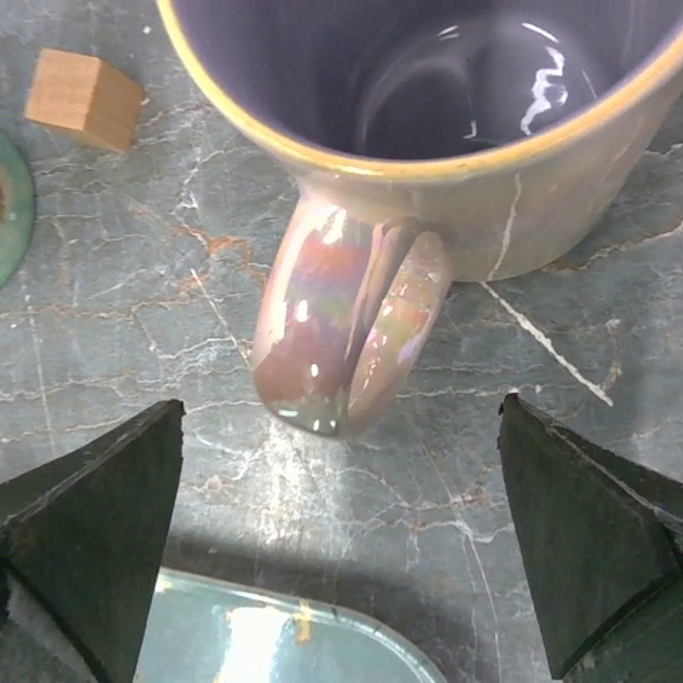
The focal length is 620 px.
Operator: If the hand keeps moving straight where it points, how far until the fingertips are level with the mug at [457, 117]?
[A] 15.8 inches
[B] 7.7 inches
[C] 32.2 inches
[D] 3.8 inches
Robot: D
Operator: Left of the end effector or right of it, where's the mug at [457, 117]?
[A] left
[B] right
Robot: B
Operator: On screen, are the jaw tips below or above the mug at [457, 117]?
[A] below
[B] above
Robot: A
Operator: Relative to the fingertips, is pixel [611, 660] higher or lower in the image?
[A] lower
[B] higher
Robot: A
